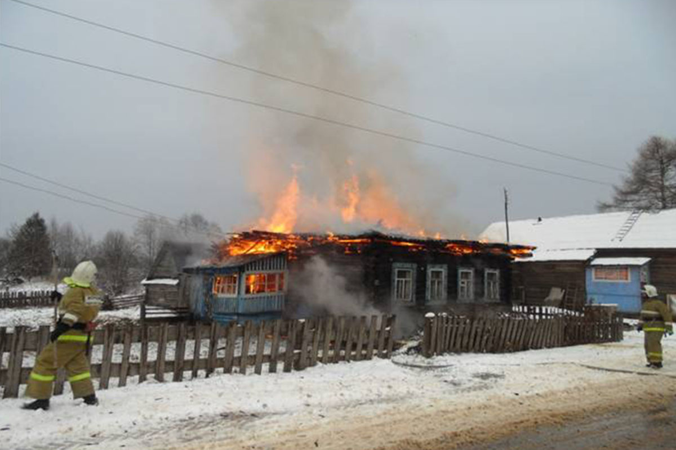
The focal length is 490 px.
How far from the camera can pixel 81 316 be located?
21.4 ft

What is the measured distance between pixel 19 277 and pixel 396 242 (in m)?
52.0

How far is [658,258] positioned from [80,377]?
104 feet

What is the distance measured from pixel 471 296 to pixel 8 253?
61.9m

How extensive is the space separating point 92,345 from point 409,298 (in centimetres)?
1268

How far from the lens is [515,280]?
35.4m

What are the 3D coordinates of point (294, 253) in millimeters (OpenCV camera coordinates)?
(-1523, 993, 17172)

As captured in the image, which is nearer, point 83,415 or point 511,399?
point 83,415

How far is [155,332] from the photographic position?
8.12m

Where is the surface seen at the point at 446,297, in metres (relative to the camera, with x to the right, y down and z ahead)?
(4.27, 2.87, 19.36)

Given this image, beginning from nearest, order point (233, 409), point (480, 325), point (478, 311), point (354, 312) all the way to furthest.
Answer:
point (233, 409) < point (480, 325) < point (354, 312) < point (478, 311)

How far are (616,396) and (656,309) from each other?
3.95m

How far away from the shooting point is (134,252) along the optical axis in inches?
3076

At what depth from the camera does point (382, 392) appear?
7887 millimetres

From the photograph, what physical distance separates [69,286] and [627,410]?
8.03 meters

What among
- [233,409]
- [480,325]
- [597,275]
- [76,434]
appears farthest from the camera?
[597,275]

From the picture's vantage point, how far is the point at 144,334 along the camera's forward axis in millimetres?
7891

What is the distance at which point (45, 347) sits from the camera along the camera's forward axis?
21.9ft

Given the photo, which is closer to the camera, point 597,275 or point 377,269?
point 377,269

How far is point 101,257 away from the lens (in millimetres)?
71688

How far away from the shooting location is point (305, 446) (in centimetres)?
530

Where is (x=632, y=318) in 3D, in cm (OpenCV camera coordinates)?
(1639, 521, 2736)
